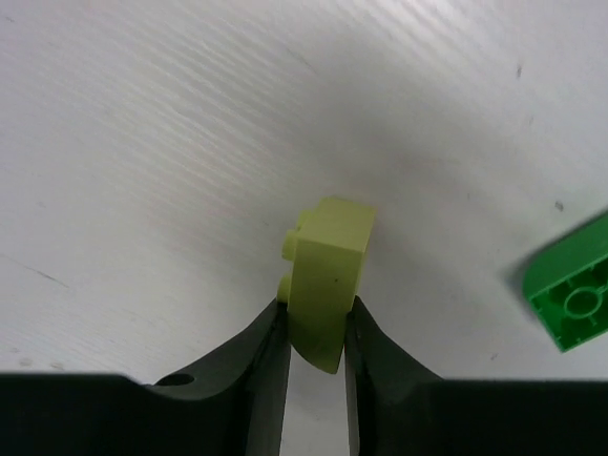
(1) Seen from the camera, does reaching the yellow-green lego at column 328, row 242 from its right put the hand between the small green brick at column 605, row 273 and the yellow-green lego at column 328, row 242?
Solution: Yes.
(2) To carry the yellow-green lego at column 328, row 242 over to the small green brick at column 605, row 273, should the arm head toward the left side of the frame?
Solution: No.
